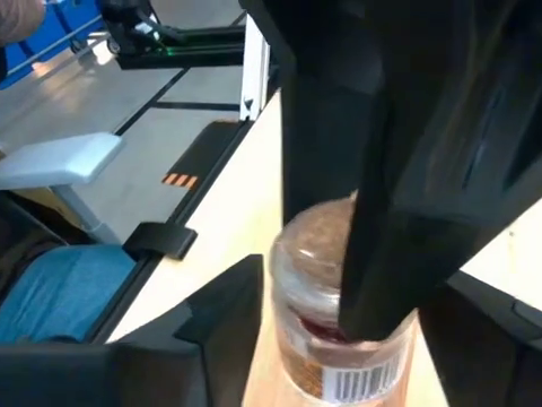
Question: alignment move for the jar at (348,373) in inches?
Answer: right 0.0, down 0.5

